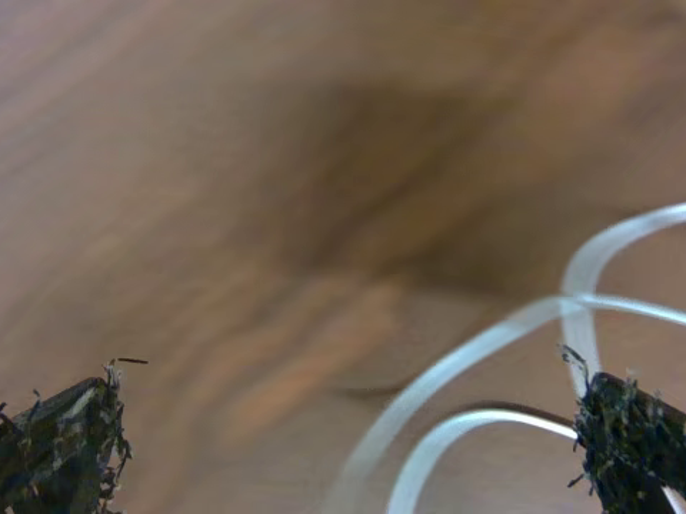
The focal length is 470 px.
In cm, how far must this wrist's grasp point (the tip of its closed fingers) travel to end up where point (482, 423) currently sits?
10.5

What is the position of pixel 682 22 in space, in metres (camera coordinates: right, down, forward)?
(0.142, -0.098, 0.192)

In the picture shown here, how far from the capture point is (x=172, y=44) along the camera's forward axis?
0.251m

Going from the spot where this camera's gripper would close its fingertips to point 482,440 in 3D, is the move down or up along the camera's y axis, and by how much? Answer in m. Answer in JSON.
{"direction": "down", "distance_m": 0.036}

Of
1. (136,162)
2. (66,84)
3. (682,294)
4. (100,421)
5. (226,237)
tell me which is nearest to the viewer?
(100,421)

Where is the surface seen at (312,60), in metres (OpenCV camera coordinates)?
(-0.015, -0.098, 0.229)

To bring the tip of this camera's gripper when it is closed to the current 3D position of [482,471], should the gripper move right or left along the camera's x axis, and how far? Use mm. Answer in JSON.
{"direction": "right", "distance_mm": 54}

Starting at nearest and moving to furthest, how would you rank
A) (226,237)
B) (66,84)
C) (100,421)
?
(100,421)
(226,237)
(66,84)

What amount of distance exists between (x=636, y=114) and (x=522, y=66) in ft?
0.167

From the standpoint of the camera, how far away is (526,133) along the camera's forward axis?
0.198m

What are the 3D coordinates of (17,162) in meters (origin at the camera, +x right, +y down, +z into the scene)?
(-0.185, -0.054, 0.260)

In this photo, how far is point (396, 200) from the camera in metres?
0.205

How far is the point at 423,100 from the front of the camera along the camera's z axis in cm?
21.1

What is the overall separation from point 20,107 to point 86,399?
255 mm

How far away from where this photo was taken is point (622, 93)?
0.192 metres

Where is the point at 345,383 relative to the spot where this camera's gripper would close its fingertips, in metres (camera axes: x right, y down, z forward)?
(0.002, 0.018, 0.099)

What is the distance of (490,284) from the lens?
18.9cm

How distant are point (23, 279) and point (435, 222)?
0.215 metres

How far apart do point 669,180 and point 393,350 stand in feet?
0.419

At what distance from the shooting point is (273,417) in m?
0.198

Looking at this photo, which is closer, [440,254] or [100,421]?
[100,421]

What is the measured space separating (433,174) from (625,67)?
9.1cm

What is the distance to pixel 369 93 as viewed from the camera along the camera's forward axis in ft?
0.717

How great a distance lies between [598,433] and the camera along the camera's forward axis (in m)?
0.088

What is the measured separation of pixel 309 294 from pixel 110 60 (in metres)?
0.181

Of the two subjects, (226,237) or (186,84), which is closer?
(226,237)

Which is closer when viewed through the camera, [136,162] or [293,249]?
[293,249]
